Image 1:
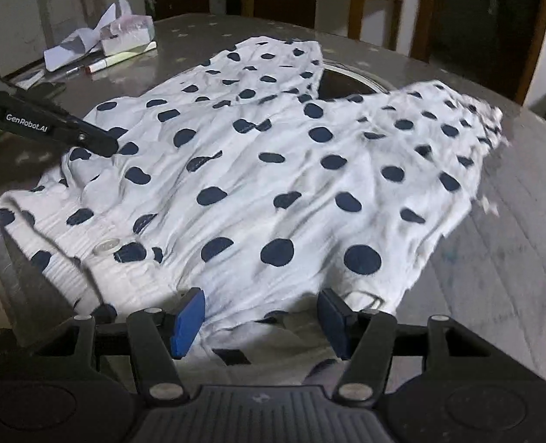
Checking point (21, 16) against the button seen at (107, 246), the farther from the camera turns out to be point (21, 16).
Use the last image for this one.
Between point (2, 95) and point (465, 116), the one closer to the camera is point (2, 95).
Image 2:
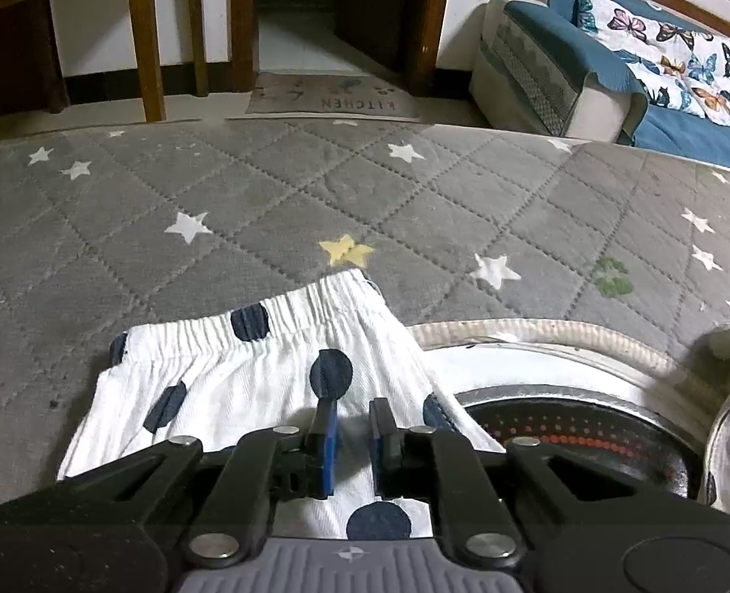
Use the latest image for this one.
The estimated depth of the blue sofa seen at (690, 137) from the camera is 1295 mm.
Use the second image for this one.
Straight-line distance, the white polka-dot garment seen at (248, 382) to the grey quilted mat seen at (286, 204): 123 mm.
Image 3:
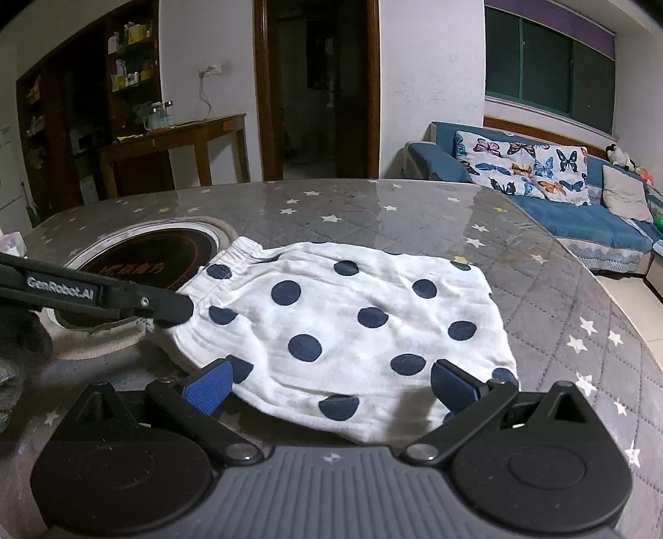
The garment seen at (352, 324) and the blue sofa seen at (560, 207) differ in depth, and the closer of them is the garment.
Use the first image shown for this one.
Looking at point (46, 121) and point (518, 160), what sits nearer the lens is point (46, 121).
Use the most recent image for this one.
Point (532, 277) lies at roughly 291 mm from the camera.
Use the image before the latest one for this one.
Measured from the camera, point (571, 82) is 1121 mm away.
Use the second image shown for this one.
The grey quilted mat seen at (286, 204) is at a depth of 254 mm.
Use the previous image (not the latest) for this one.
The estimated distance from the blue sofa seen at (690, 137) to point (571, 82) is 591 mm.
